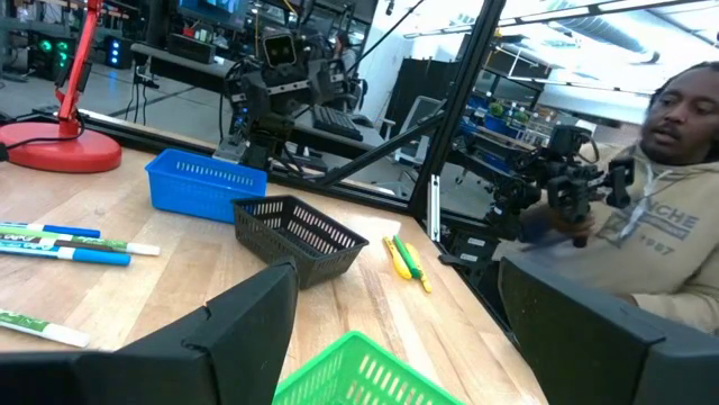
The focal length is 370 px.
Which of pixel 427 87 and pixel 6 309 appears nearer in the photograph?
pixel 6 309

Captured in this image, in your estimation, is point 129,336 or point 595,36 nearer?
point 129,336

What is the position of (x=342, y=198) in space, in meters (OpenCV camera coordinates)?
(-0.043, -0.015, 0.769)

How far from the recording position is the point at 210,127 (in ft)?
9.454

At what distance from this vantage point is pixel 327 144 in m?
1.094

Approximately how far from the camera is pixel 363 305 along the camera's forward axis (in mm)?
436

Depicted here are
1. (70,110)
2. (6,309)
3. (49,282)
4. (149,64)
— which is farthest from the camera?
(149,64)

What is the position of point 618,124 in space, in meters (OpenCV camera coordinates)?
(2.612, -0.832, 3.674)

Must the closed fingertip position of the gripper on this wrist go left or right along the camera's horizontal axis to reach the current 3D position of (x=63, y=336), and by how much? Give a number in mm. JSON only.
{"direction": "left", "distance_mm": 231}

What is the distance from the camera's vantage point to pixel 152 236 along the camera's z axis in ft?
1.402

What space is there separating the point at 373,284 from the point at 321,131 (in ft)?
2.263

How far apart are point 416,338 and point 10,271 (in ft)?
1.276

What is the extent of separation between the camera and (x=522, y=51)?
4054mm

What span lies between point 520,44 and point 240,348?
4732 millimetres

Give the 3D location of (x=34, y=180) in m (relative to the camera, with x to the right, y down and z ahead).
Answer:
(-0.415, -0.032, 0.455)

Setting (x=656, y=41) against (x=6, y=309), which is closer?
(x=6, y=309)

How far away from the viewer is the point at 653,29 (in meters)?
3.639

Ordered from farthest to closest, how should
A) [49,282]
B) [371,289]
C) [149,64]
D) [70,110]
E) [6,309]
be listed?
[149,64] → [70,110] → [371,289] → [49,282] → [6,309]

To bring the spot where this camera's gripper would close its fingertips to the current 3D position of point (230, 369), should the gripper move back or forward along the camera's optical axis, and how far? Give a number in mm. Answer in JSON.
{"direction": "back", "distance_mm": 44}

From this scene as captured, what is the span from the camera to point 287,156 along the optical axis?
778mm

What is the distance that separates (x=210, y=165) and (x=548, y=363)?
0.591m

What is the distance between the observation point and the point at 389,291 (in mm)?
486

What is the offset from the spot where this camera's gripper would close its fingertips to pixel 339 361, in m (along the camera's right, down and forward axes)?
(-0.028, 0.102, 0.173)

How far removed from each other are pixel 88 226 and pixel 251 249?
17.9 centimetres

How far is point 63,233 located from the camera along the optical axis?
37.3cm

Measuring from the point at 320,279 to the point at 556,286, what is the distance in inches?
14.63

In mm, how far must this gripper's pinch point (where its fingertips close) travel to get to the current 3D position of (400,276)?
440
